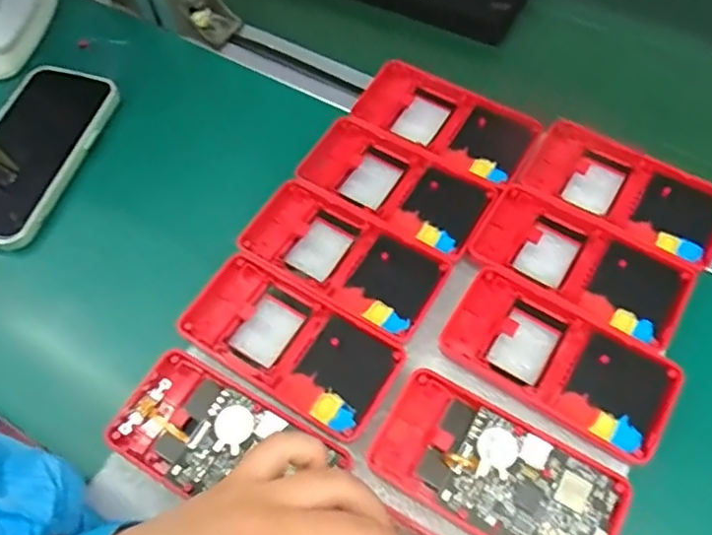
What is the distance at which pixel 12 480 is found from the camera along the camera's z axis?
0.862ft

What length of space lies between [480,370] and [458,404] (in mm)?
24

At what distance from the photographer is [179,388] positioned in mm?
333

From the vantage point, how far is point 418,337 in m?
0.340

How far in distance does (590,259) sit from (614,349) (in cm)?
6.2

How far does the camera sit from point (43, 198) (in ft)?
1.332

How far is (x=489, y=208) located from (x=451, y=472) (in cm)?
16.4

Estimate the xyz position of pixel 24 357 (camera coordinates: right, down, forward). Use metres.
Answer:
(-0.299, 0.081, 0.533)

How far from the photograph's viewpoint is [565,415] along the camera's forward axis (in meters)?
0.317

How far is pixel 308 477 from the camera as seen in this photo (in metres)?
0.267

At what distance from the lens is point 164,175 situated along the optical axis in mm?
517

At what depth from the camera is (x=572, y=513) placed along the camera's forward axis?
290mm

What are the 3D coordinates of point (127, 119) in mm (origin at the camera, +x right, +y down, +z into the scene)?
(-179, -116, 464)

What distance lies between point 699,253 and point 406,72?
0.752ft

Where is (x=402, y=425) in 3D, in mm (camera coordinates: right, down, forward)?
(25, 84, 314)

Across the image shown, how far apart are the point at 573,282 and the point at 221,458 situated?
0.738ft

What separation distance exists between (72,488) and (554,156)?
1.113ft

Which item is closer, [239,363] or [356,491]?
[356,491]

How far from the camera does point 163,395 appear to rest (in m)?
0.331

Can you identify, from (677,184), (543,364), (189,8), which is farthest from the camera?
(189,8)

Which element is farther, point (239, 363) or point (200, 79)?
point (200, 79)

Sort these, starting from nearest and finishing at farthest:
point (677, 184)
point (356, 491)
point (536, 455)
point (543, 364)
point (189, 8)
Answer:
1. point (356, 491)
2. point (536, 455)
3. point (543, 364)
4. point (677, 184)
5. point (189, 8)

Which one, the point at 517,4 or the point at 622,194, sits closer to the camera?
the point at 622,194
